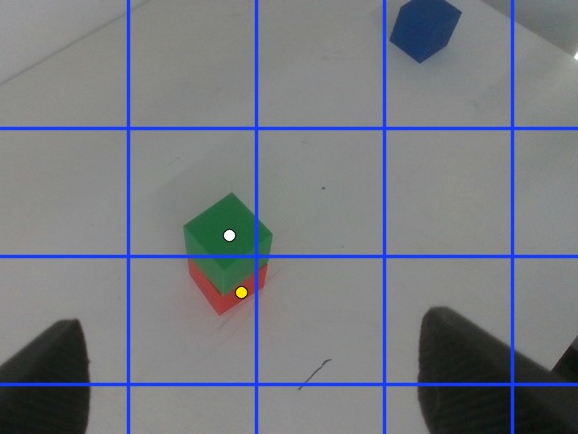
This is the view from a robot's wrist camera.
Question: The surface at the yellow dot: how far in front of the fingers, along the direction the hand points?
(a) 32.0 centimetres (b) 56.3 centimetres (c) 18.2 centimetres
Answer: a

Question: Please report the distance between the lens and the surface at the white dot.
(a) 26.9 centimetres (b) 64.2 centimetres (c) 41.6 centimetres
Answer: c

